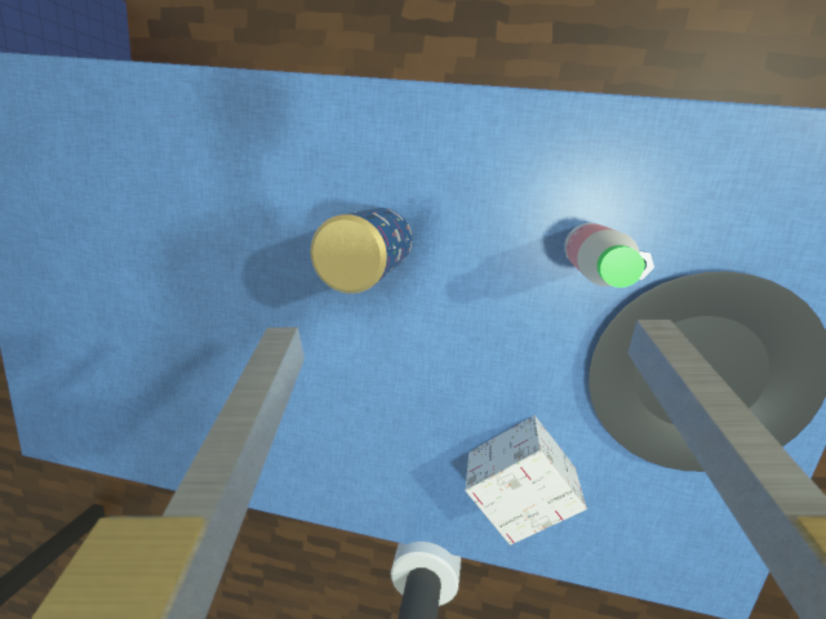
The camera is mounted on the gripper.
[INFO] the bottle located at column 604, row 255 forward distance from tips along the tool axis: 0.18 m.
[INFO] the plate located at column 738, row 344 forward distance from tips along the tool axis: 0.24 m.
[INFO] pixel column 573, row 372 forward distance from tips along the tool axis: 0.26 m.
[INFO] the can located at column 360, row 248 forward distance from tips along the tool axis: 0.21 m.
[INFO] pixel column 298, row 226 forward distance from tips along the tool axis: 0.34 m.
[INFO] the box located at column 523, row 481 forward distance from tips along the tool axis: 0.17 m.
